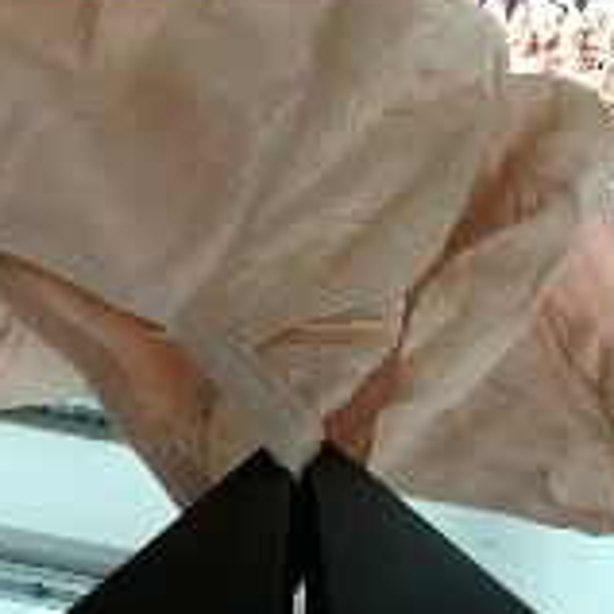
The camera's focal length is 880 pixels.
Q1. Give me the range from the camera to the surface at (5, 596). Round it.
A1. 47 centimetres

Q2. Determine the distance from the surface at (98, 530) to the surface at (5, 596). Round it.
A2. 7 centimetres

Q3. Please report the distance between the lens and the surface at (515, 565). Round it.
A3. 44 centimetres

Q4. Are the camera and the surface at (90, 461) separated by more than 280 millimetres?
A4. yes

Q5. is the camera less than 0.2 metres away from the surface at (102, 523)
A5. no

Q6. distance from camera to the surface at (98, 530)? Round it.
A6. 45 centimetres

